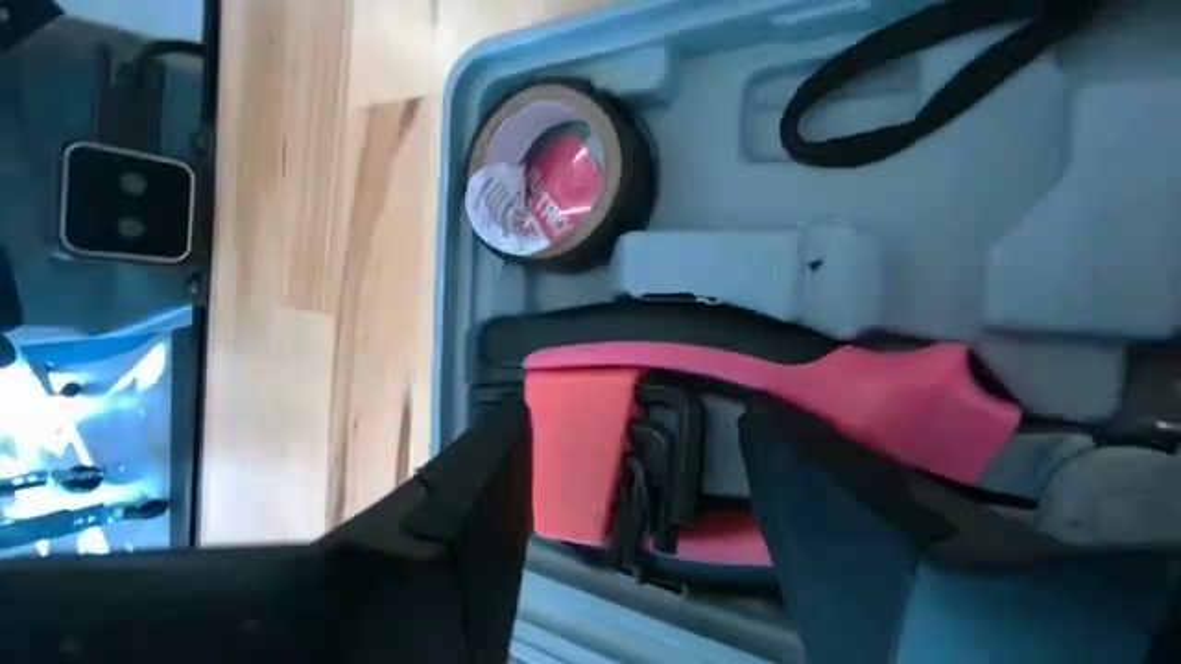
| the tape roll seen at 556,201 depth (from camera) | 13.5 cm. |
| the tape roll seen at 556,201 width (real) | 4.3 cm. |
